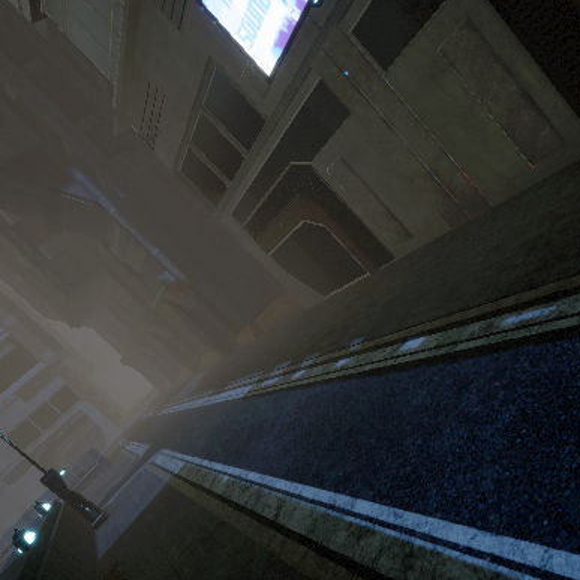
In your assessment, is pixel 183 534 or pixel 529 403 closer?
pixel 529 403

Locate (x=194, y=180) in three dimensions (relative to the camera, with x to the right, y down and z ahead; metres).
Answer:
(-4.26, -5.00, 22.76)

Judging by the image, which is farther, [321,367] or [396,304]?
[321,367]

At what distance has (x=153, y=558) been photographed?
11.5m

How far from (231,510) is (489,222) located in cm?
878

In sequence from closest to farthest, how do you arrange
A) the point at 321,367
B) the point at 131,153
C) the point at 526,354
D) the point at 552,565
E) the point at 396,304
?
the point at 552,565 → the point at 526,354 → the point at 396,304 → the point at 321,367 → the point at 131,153

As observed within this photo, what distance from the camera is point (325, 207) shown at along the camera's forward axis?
17202 millimetres

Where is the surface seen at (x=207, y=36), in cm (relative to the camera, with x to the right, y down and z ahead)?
(-245, -779, 1529)

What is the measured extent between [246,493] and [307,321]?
11.2 m

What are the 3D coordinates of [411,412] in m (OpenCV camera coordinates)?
(1.85, 1.86, 7.06)

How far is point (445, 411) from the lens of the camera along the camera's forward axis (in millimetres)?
6316

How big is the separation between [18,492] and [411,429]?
62661 mm

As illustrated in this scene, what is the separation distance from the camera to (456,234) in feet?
42.5

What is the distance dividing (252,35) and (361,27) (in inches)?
142

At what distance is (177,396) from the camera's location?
4167 centimetres

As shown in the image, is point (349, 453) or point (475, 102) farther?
point (475, 102)

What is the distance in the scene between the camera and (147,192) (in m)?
29.4

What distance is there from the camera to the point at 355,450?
297 inches

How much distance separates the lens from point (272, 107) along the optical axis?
15475 millimetres

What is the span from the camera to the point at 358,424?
8229 mm

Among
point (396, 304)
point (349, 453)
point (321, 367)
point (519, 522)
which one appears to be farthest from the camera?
point (321, 367)

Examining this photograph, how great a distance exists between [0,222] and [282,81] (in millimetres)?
35942

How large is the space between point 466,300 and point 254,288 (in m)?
22.4
